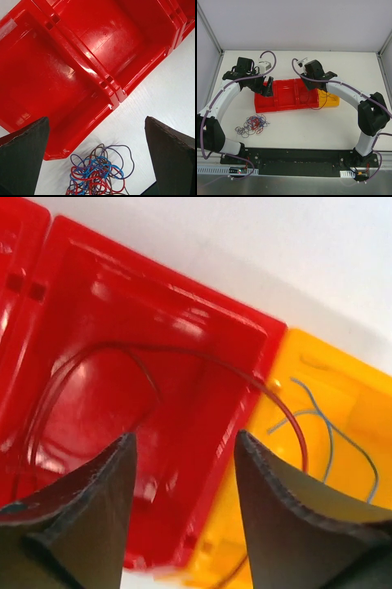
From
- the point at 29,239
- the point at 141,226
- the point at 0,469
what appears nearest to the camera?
the point at 29,239

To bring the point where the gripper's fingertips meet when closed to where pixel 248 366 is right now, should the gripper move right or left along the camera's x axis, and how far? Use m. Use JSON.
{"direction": "right", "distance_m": 0.031}

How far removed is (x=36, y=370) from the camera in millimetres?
191

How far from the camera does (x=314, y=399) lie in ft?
0.890

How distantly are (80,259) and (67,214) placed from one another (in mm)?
83

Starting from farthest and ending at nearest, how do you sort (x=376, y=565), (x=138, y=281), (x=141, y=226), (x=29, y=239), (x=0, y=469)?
(x=141, y=226)
(x=0, y=469)
(x=138, y=281)
(x=29, y=239)
(x=376, y=565)

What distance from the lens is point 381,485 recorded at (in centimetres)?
22.8

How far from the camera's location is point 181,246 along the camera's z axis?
0.781 ft

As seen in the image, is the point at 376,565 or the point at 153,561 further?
the point at 153,561

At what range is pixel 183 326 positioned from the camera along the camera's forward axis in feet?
0.796

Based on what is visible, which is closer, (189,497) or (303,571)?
(303,571)

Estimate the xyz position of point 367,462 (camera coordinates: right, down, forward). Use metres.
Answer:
(0.118, 0.048, 0.245)

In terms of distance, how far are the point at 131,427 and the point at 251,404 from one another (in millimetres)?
100

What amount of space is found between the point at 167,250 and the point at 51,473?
17.1 centimetres

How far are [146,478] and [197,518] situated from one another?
78 millimetres

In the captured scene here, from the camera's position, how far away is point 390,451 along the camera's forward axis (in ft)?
0.762

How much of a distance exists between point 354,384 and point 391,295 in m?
0.118

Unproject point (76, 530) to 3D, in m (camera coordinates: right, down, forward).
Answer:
(-0.023, 0.027, 0.067)

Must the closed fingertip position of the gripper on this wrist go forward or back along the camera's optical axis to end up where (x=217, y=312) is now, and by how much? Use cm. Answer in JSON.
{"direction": "forward", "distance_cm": 2.4}

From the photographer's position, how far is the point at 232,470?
0.603 ft

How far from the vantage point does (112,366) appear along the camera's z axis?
0.777ft

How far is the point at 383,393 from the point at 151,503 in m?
0.166

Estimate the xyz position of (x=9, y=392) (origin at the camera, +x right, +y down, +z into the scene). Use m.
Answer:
(-0.084, 0.000, 0.155)

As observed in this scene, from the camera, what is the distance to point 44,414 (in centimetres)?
23.0

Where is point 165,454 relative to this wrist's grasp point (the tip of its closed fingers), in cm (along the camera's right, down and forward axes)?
(-1.7, 2.5, 10.2)

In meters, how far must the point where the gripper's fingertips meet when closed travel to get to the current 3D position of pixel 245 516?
0.042

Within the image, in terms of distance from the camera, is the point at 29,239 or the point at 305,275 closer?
the point at 29,239
